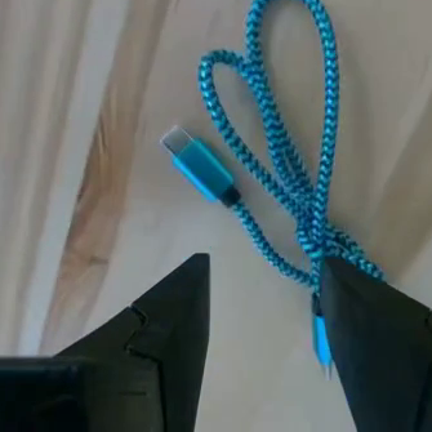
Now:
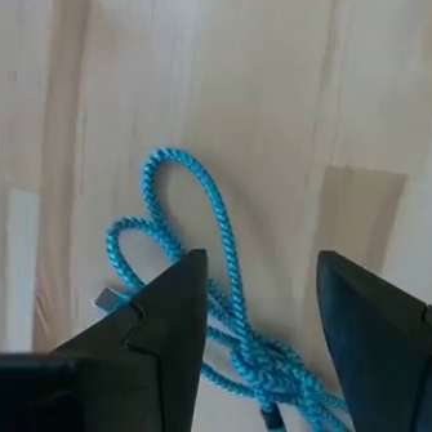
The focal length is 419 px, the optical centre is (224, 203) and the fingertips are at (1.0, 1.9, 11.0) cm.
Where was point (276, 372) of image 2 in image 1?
[340, 258]
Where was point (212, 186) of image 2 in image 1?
[329, 33]
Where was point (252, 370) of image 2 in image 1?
[319, 248]
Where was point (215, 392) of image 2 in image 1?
[271, 273]
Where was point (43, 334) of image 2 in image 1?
[97, 168]
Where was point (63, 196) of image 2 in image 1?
[158, 6]
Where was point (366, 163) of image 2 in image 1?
out of view
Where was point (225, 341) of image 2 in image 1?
[297, 213]
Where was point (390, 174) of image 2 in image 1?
out of view
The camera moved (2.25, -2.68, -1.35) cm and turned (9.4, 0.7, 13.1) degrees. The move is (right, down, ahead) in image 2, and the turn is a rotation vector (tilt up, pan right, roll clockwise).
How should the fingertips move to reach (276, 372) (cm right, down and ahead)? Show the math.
Match in image 1: (340, 258)
Lens distortion: small
Without the rotation = (340, 258) rotated by (-9.4, -0.7, -13.1) degrees = (356, 301)
Shift in x = 356 − 276 = 80 px
Pixels from centre = 356 − 224 = 132 px
Depth = (focal length × move right − pixels from centre × move ahead) / shift = (419 × 2.25 − 132 × (-1.35)) / 80 = (942.75 − (-178.2)) / 80 = 1120.95 / 80 = 14.0 cm
Right of the camera = (x − centre x) × depth / focal length = (276 − 224) × 14.0 / 419 = 1.7 cm
Down from the camera = (y − centre y) × depth / focal length = (372 − 203) × 14.0 / 419 = 5.6 cm
From the fingertips = (right, down, depth) − fingertips = (1.7, 5.6, 14.0) − (1.0, 1.9, 11.0) = (0.7, 3.7, 3.0) cm
Between the fingers? no
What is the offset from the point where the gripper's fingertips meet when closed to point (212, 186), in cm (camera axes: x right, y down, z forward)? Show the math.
Match in image 1: (329, 33)
Lens distortion: small
Without the rotation = (329, 33) rotated by (-9.4, -0.7, -13.1) degrees = (287, 91)
Shift in y = 91 − 186 = -95 px
Pixels from centre = 91 − 203 = -112 px
Depth = (focal length × move down − pixels from centre × move ahead) / shift = (419 × (-2.68) − (-112) × (-1.35)) / (-95) = (-1122.92 − 151.2) / (-95) = -1274.12 / (-95) = 13.4 cm
Right of the camera = (x − centre x) × depth / focal length = (212 − 224) × 13.4 / 419 = -0.4 cm
Down from the camera = (y − centre y) × depth / focal length = (186 − 203) × 13.4 / 419 = -0.5 cm
From the fingertips = (right, down, depth) − fingertips = (-0.4, -0.5, 13.4) − (1.0, 1.9, 11.0) = (-1.4, -2.4, 2.4) cm
Between the fingers? no
